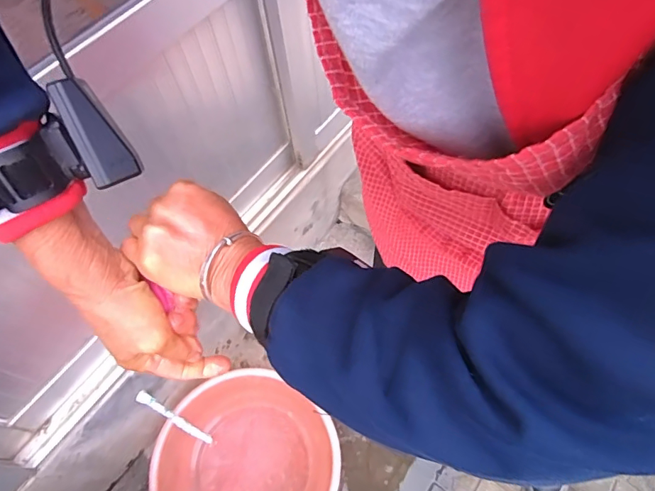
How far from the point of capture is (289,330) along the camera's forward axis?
0.819ft

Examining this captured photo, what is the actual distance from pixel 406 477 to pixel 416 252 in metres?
0.631

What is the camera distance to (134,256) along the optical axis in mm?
336

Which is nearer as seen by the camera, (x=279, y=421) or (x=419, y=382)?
(x=419, y=382)

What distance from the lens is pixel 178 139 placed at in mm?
708

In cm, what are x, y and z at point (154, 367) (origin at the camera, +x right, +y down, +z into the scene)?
(-13.4, 9.4, 35.9)

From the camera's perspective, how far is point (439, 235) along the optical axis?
1.709 ft

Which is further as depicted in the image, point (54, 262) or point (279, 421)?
point (279, 421)

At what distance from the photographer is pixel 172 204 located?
34.2 centimetres

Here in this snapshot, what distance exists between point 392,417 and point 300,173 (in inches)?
32.41

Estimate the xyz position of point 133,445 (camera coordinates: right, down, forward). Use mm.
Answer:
(-404, 416, 966)

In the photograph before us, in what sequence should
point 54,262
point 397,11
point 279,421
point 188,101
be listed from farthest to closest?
point 279,421, point 188,101, point 54,262, point 397,11

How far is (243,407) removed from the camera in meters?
1.053

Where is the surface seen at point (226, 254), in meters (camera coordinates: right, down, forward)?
(-0.073, 0.006, 0.335)

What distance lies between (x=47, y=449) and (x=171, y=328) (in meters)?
0.598

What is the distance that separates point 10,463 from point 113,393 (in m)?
0.170

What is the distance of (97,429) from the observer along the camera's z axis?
2.716 feet

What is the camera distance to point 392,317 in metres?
0.217

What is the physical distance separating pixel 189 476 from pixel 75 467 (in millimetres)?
240

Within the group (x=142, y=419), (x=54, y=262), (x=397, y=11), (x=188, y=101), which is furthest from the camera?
(x=142, y=419)

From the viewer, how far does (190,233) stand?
33.9 cm

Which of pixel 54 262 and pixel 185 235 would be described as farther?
pixel 185 235

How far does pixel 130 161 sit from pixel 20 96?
0.226 ft
